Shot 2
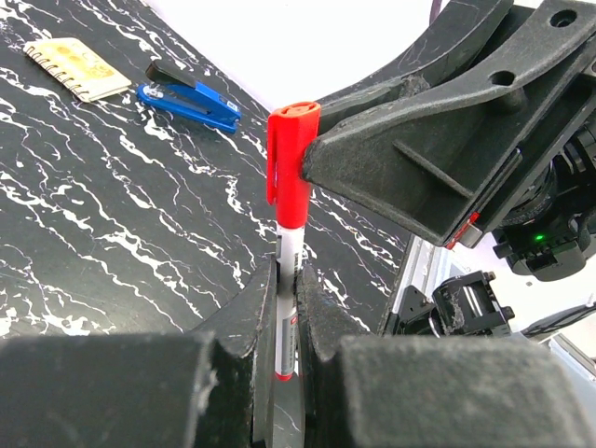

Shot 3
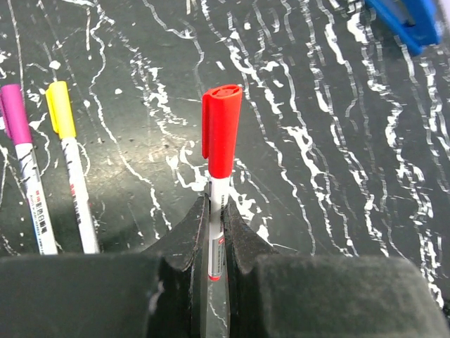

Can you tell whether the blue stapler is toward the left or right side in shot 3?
right

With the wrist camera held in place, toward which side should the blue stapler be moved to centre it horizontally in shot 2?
right

